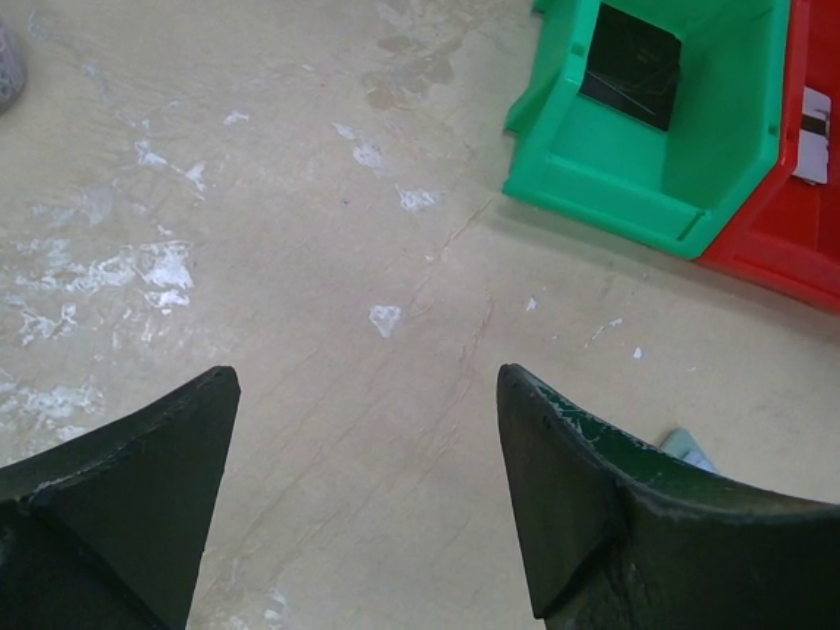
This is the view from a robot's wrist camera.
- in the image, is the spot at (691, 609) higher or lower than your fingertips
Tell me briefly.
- In the image, the spot at (691, 609) appears lower than the fingertips.
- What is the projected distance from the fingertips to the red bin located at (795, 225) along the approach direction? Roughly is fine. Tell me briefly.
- 20 cm.
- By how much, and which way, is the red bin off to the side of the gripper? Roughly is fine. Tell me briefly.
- 27 cm right, roughly.
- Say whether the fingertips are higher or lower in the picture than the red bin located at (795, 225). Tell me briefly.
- In the picture, the fingertips appear lower than the red bin located at (795, 225).
